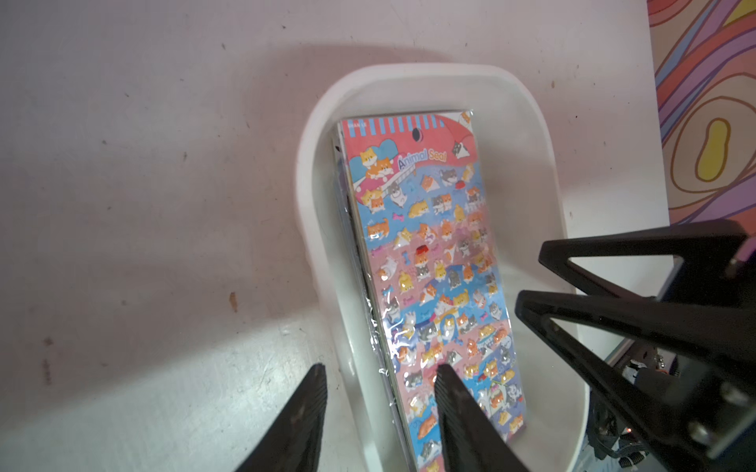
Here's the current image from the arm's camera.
| shift to point the fingers at the sticker sheet at (413, 168) | 0.020 meters right and 0.050 meters up. |
| gripper approach distance the sticker sheet at (413, 168) | 0.090 meters. |
